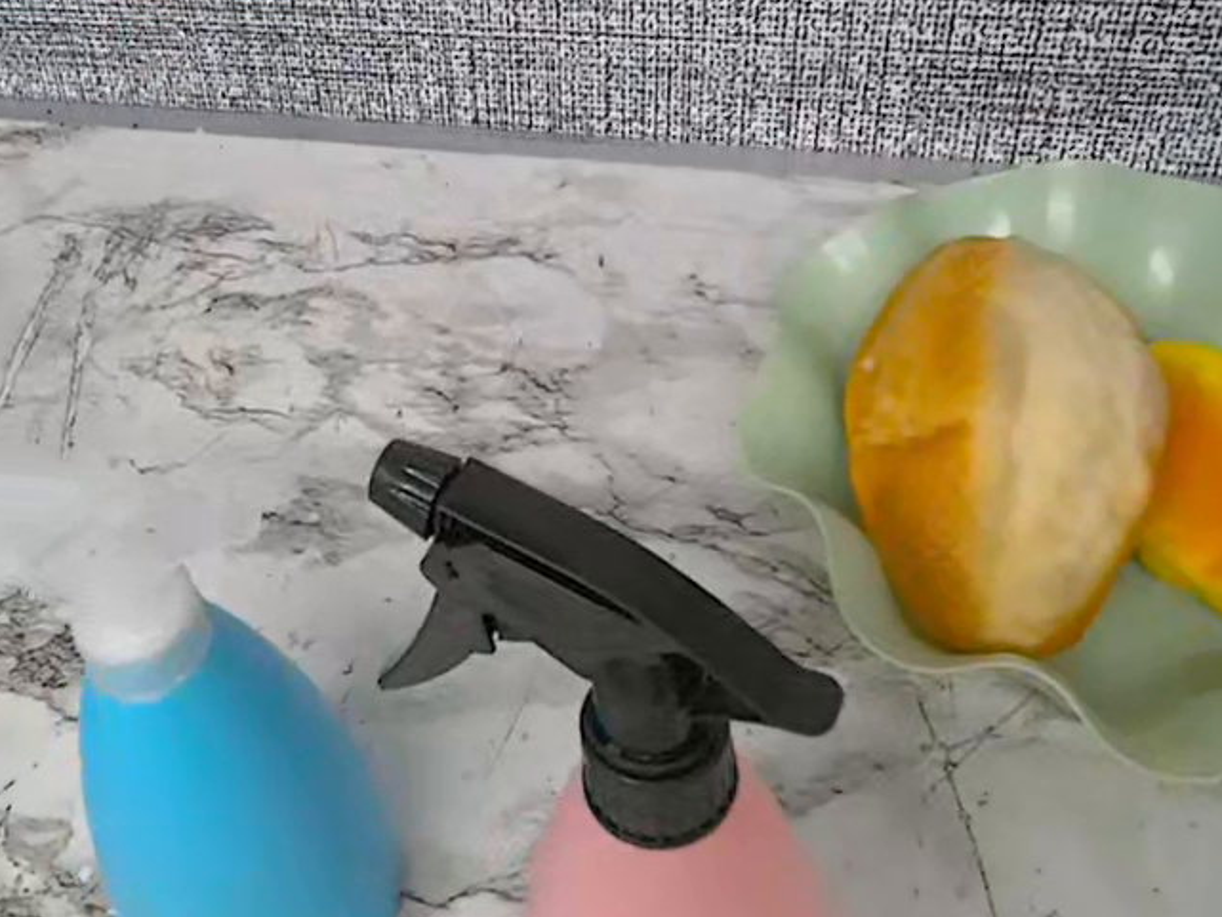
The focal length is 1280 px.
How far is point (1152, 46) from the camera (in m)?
0.518
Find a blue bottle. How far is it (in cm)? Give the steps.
Position in the image: (229, 786)
Endpoints: (91, 831), (346, 729)
Size in pixels = √((346 − 91)² + (831 − 729)²) = 275 px
Real size ≈ 7.1 cm
Distance = focal length × real size ÷ size in pixels = 1280 × 7.1 ÷ 275 = 33.0 cm
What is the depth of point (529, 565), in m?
0.243
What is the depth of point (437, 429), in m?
0.529
